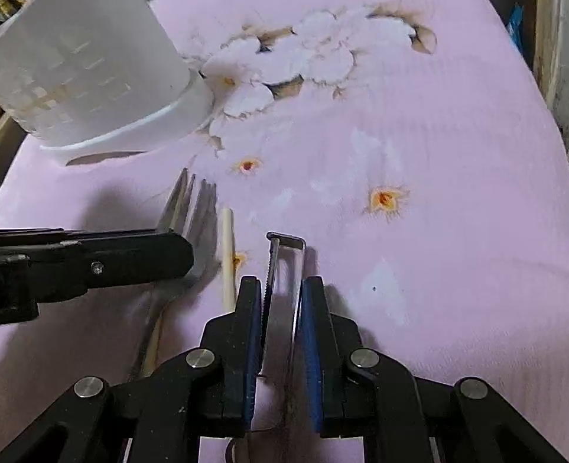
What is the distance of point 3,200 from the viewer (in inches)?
11.49

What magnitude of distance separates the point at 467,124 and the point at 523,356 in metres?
0.10

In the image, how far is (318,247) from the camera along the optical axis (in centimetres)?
13.8

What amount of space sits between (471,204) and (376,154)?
4.7cm

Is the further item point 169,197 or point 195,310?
point 169,197

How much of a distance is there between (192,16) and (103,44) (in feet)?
0.65

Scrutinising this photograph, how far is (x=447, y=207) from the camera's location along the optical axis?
125mm

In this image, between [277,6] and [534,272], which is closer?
[534,272]

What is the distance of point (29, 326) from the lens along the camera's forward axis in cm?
18.1

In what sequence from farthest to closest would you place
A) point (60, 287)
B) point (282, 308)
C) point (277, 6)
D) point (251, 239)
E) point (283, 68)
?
1. point (277, 6)
2. point (283, 68)
3. point (251, 239)
4. point (282, 308)
5. point (60, 287)

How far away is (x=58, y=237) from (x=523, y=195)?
203mm

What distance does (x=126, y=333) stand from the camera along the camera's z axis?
0.15 metres

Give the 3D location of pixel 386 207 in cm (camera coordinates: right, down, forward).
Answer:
(3.9, -0.9, 13.5)

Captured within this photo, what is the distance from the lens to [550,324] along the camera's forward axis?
0.09m

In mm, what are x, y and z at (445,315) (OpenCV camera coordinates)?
(52, 28, 108)

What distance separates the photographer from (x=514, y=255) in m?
0.11

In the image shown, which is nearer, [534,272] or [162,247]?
[534,272]

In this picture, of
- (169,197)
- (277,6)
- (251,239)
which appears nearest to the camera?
(251,239)

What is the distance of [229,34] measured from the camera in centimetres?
27.0

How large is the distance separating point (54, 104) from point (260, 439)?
0.739ft

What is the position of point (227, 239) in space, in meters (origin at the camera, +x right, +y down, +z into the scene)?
(-0.025, 0.004, 0.157)

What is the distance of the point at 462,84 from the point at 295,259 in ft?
0.39

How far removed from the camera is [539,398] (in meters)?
0.08
